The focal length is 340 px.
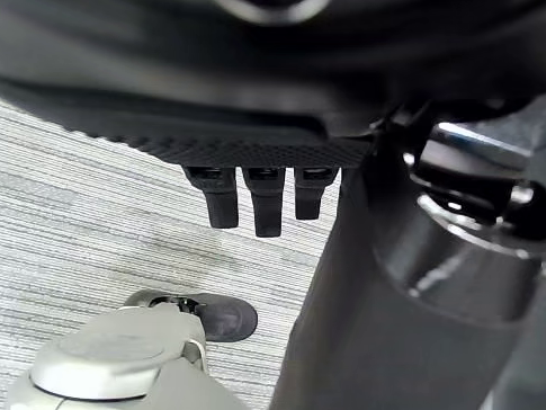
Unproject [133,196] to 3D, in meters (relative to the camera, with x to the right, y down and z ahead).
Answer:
(-0.209, -0.013, 0.547)

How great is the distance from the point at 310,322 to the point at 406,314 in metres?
0.031

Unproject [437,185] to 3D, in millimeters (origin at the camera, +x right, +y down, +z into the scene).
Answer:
(32, -4, 64)

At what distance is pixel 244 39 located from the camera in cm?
5.1

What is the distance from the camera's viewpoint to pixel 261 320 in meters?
0.575

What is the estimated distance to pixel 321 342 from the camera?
0.082m

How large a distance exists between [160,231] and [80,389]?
0.347m

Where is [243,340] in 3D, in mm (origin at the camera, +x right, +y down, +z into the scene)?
(-46, 221, 566)

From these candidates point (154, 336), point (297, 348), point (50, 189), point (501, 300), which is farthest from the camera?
point (50, 189)

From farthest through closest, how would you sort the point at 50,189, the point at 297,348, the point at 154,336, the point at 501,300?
the point at 50,189
the point at 154,336
the point at 297,348
the point at 501,300

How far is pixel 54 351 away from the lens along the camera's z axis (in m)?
0.233

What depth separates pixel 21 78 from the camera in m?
0.058

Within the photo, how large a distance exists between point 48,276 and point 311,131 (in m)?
0.562

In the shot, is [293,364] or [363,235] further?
[293,364]

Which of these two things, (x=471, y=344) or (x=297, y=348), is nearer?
(x=471, y=344)

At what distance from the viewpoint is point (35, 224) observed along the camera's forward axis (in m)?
0.517

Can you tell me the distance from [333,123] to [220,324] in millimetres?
480

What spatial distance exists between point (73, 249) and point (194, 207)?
0.566ft

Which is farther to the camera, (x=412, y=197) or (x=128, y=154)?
(x=128, y=154)

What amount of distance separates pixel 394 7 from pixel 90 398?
0.828 feet

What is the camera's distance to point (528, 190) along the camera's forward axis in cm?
6.1

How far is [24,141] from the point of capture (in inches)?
20.61

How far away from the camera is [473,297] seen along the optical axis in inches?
2.29
